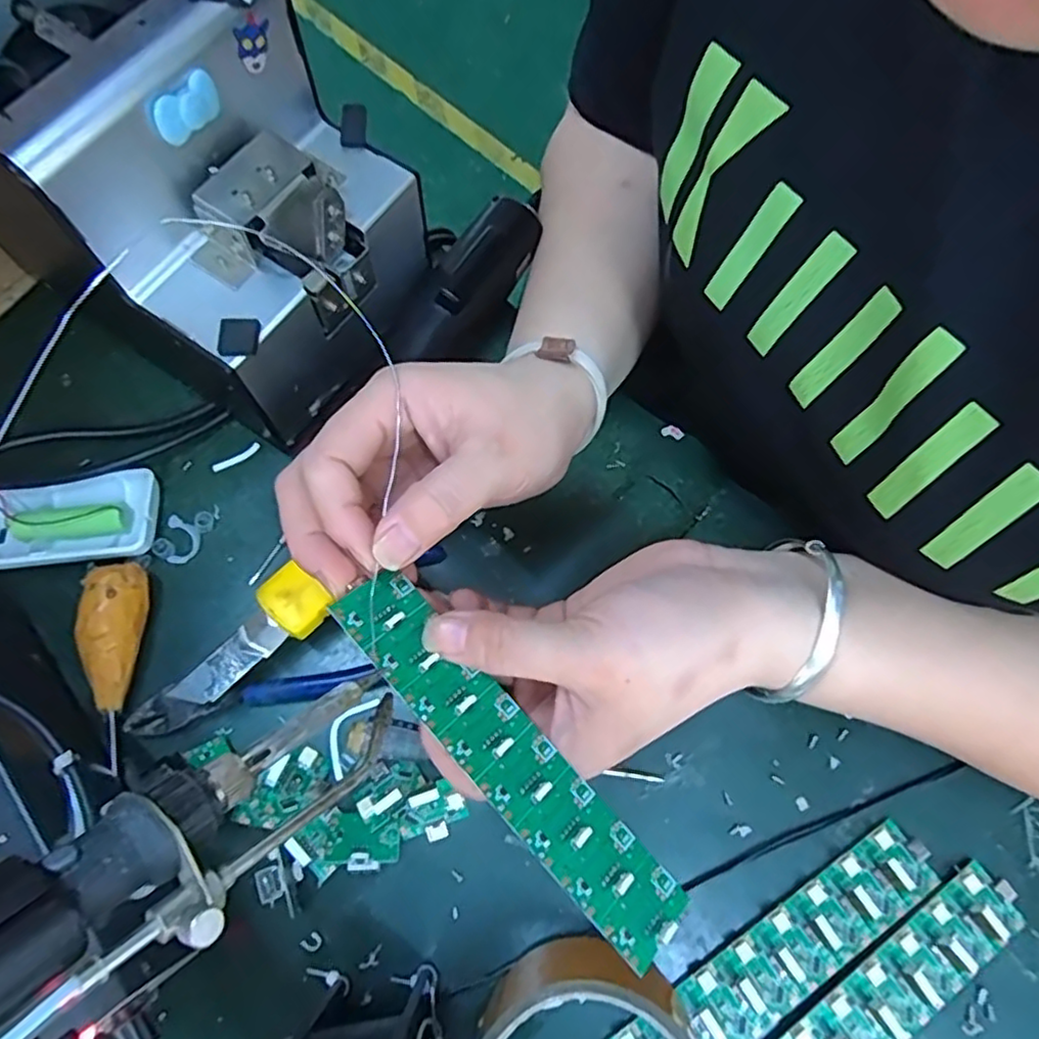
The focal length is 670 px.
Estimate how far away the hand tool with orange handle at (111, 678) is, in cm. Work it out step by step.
Edges: (146, 570), (109, 769)
Actual size: about 8.9 cm
Size in pixels = sqrt((146 - 109)^2 + (769 - 570)^2) = 202 px
Depth = focal length * actual size / size in pixels = 670 * 8.9 / 202 = 29.5 cm
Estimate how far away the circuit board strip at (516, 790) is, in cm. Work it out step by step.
Edges: (355, 589), (668, 939)
Actual size: about 16.4 cm
Size in pixels = sqrt((668 - 355)^2 + (939 - 589)^2) = 470 px
Depth = focal length * actual size / size in pixels = 670 * 16.4 / 470 = 23.4 cm
